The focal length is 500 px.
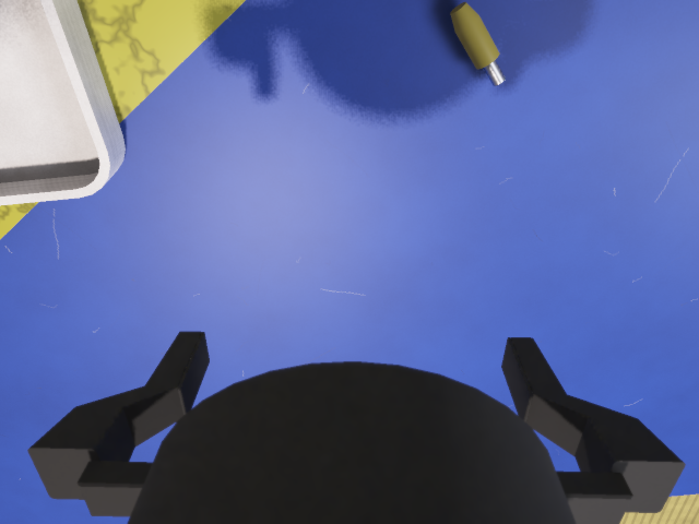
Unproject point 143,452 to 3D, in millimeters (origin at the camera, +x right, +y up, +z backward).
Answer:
(-136, -126, -330)

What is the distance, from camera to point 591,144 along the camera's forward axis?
0.23 m

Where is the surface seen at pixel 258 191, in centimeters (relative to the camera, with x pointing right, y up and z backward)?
(-4.2, 3.3, -23.2)

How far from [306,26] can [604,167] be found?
149mm

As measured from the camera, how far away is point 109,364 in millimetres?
286

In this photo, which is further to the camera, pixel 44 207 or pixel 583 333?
pixel 583 333

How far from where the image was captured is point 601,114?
219 mm

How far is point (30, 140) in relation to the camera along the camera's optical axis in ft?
0.69

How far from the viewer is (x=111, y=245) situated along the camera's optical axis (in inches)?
9.61

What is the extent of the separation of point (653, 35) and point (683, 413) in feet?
0.83

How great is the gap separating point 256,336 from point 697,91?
24.2 centimetres

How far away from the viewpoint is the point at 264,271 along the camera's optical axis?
0.26 metres

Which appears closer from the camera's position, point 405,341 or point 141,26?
point 141,26

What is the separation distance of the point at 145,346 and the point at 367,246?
0.454 ft

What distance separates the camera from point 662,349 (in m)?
0.30

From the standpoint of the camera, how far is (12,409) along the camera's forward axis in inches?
11.92

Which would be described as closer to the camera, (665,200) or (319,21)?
(319,21)
